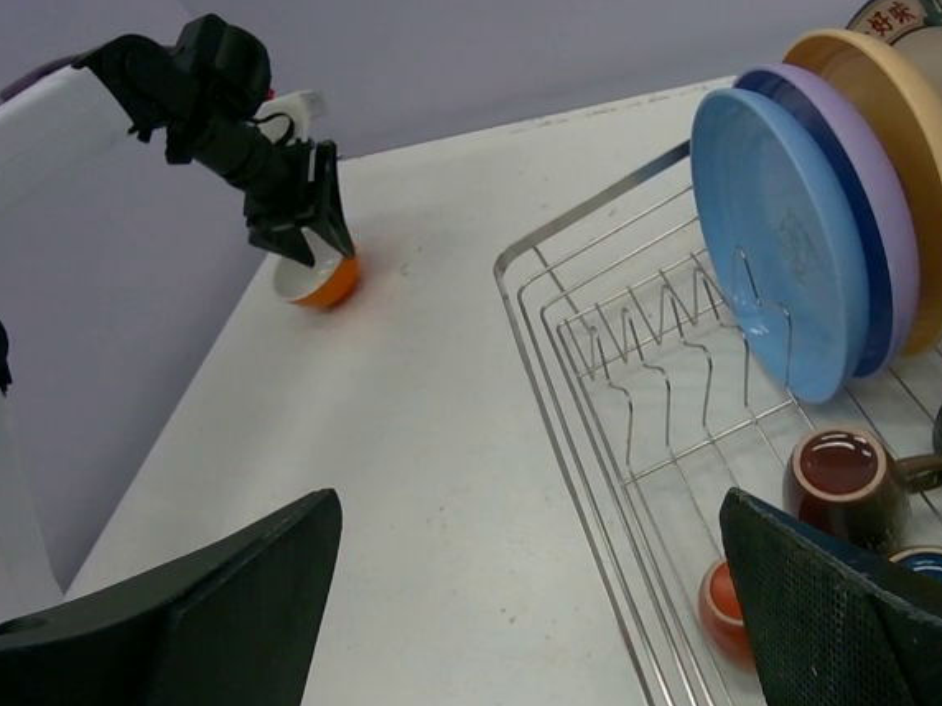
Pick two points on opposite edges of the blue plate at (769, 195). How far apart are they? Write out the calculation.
Real size ≈ 17.9 cm
Edge pixels: (732, 89), (834, 393)
Size in pixels = √((834 - 732)² + (393 - 89)²) = 321 px
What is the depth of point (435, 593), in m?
0.51
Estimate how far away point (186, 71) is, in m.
0.53
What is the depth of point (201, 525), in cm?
69.2
